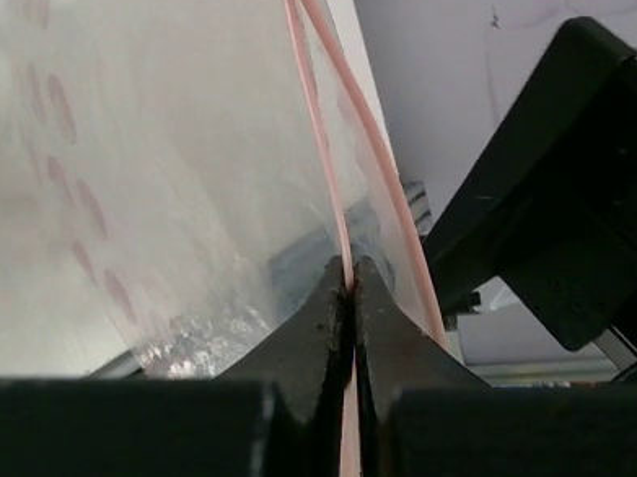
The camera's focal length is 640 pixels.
<question>Identify the one closer to the camera: the spot at [632, 336] or the spot at [429, 13].</question>
<answer>spot at [632, 336]</answer>
<question>Identify the one closer to the camera: the spot at [75, 446] or the spot at [452, 241].</question>
<answer>spot at [75, 446]</answer>
<question>Identify the one closer to the camera: the spot at [597, 57] or the spot at [38, 355].</question>
<answer>spot at [597, 57]</answer>
<question>At what distance from the camera does the spot at [8, 30] appear (millimeters)? Number only.</question>
<answer>373</answer>
